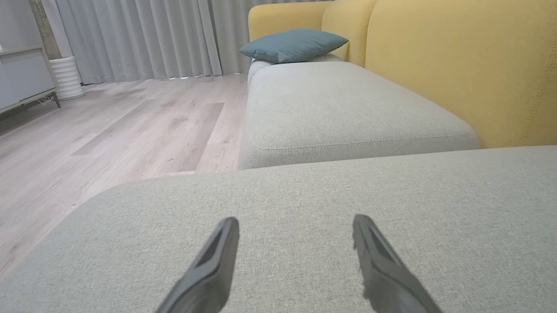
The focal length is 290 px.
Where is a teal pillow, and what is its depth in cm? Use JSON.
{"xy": [296, 45], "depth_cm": 156.5}
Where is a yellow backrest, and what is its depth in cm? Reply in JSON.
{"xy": [533, 50], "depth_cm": 55.8}
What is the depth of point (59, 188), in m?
1.22
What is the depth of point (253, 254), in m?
0.28
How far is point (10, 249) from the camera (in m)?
0.89
